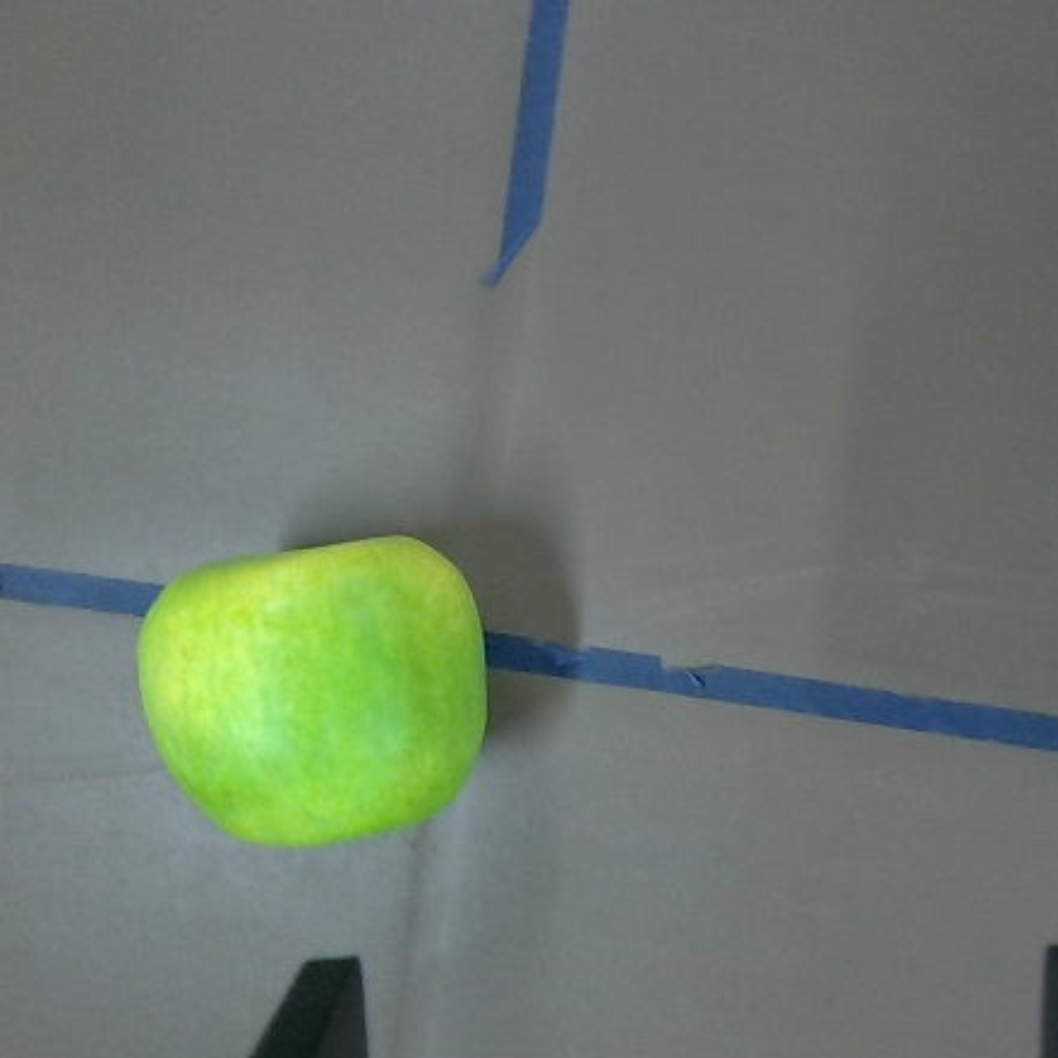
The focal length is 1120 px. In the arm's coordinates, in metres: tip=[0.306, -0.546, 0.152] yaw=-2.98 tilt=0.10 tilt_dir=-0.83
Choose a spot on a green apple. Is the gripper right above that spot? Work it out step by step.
Green apple: pixel (313, 677)
Where the gripper would land: (688, 766)
Gap right in the image ≈ -0.087 m
Gap up in the image ≈ 0.032 m
Image right, in the arm's axes = (cos(yaw), sin(yaw)) = (cos(-2.98), sin(-2.98)) = (-0.987, -0.161)
Image up, in the arm's axes = (-sin(yaw), cos(yaw)) = (0.161, -0.987)
Move = gap right * image right + gap up * image up = -0.087 * (-0.987, -0.161) + 0.032 * (0.161, -0.987) = (0.091, -0.018) m
New position = tip + move = (0.306, -0.546) + (0.091, -0.018) = (0.397, -0.564) m
Distance to move = sqrt(0.091^2 + (-0.018)^2) = 0.093 m
Lined up (within 0.02 m)? 0.093 >= 0.02, so no
